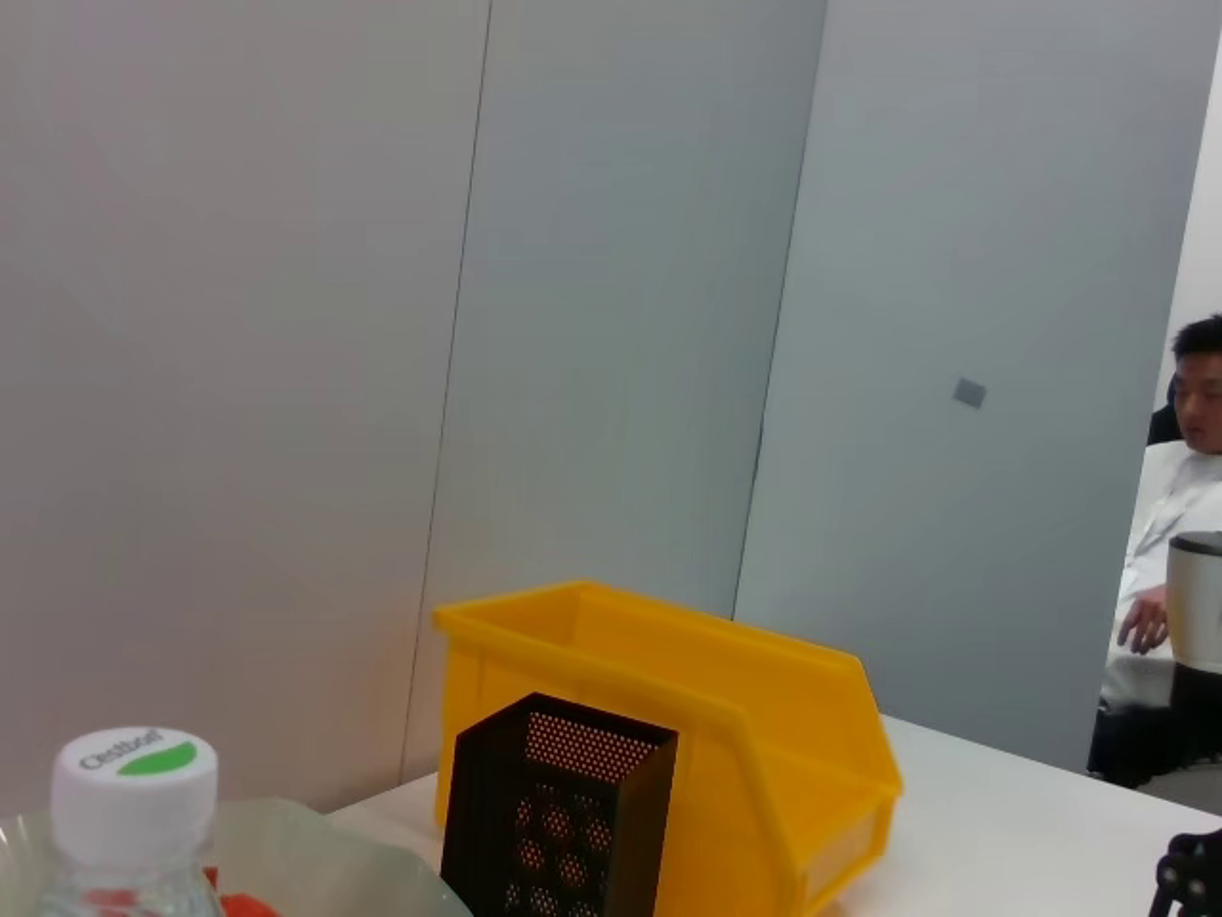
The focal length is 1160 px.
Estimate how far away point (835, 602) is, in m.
1.074
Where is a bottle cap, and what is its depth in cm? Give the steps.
Pixel: (134, 791)
Edge pixels: (134, 728), (134, 868)
Apparent size = 868 − 728 = 140 px
True size ≈ 3.0 cm
Distance from the camera = focal length × true size ÷ apparent size = 1160 × 3.0 ÷ 140 = 24.9 cm
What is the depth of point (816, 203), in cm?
103.2
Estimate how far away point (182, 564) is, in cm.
52.0
